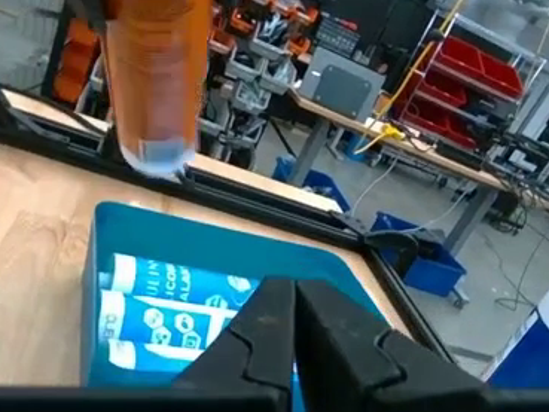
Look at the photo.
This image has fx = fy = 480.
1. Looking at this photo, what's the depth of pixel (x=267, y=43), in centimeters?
Close to 205.3 centimeters.
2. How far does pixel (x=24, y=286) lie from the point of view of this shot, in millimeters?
It's 360 millimeters away.
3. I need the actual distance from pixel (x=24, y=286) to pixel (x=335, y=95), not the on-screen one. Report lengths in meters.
I get 2.001 meters.
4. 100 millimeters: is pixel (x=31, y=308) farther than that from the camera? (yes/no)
Yes
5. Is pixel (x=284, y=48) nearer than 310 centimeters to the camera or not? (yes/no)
Yes
